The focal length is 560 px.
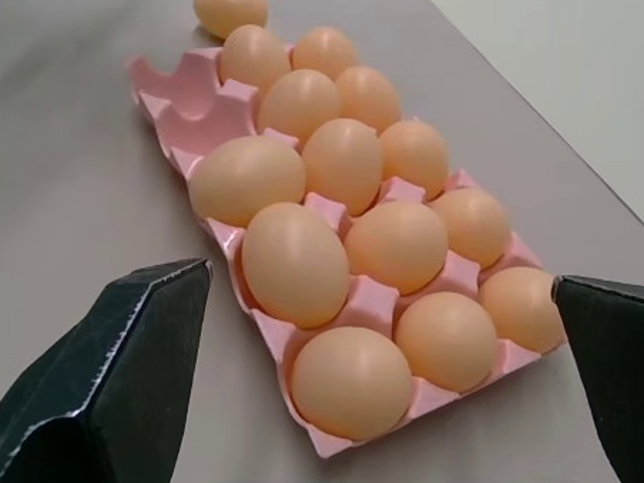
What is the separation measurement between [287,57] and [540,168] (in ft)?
0.59

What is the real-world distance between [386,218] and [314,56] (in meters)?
0.14

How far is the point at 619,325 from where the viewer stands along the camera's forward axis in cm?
8.0

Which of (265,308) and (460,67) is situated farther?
(460,67)

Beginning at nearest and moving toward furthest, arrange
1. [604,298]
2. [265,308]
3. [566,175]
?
[604,298] < [265,308] < [566,175]

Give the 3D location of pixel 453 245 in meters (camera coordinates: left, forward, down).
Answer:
(-0.058, 0.246, 0.002)

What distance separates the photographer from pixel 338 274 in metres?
0.21

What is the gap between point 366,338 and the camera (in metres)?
0.19

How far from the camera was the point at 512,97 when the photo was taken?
423mm

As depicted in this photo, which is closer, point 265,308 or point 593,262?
point 265,308

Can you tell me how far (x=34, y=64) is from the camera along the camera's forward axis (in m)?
0.32

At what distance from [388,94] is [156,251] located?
14.7 cm

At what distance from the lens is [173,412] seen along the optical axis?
8.2 centimetres

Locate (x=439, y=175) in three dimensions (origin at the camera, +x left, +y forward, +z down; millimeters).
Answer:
(-58, 276, -32)

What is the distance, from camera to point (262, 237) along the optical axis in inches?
8.26

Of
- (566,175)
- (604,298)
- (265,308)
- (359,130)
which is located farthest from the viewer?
(566,175)

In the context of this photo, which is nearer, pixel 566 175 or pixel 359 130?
pixel 359 130

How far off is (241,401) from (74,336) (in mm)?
156

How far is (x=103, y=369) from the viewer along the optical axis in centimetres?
6.2

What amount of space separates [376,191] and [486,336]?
9.0 cm

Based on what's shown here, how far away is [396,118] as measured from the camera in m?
0.30

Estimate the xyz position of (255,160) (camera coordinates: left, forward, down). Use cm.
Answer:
(2.7, 23.2, -3.3)

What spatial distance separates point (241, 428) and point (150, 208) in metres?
0.12
